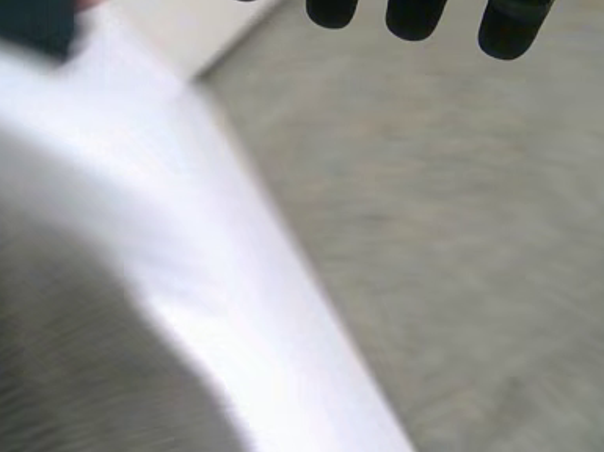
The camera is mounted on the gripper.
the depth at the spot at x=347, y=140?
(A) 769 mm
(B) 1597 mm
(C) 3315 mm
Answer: A
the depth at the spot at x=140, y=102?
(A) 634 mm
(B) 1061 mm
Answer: A
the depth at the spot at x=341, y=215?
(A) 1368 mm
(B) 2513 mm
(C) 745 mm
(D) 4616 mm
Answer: C
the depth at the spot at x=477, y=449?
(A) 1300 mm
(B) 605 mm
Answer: B
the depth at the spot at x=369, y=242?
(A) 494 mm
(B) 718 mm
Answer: B
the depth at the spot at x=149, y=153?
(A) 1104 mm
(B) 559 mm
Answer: B
